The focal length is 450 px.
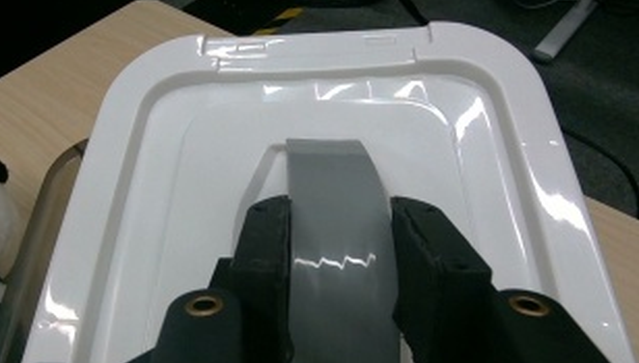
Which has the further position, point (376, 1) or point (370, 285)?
point (376, 1)

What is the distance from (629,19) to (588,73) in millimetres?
435

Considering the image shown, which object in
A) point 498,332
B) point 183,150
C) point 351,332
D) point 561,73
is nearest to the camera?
point 498,332

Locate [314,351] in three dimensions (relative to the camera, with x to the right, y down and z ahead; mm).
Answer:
(-1, 34, 89)

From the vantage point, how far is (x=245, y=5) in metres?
1.731

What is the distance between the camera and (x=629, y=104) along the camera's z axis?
148.6cm

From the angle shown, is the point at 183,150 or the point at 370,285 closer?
the point at 370,285

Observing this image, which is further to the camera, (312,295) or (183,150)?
(183,150)

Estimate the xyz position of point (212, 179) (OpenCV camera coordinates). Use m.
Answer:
(-0.051, -0.001, 0.215)

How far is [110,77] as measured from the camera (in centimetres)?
50.7

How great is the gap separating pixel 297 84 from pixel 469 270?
0.182 meters

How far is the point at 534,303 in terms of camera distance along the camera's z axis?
7.3 cm

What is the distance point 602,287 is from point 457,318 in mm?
125

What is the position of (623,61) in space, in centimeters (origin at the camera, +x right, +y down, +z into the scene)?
(106.0, -41.9, 162.8)

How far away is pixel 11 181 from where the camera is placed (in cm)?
41.1

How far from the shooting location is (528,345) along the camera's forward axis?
0.205 ft

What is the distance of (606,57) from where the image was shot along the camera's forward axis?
164.1 cm

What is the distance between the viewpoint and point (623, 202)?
1241 mm

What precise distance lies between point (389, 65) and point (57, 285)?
0.609 feet

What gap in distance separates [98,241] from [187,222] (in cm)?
3.8

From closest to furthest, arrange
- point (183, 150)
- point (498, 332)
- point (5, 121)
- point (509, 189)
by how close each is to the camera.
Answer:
point (498, 332) < point (509, 189) < point (183, 150) < point (5, 121)

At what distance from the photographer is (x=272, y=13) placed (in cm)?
172.0

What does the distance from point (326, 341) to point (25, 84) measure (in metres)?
0.544
